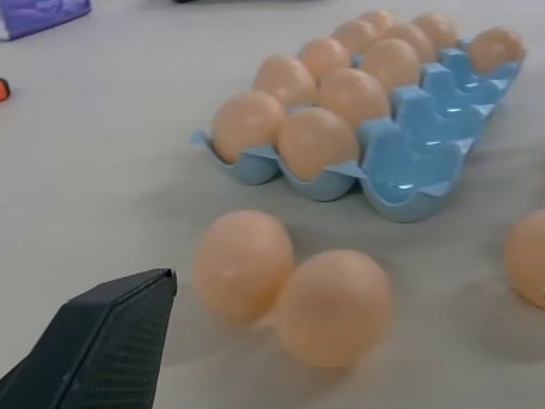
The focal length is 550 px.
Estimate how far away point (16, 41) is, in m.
0.560
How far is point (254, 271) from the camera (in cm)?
20.5
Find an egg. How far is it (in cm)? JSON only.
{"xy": [333, 309], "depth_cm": 18.4}
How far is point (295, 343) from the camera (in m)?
0.189
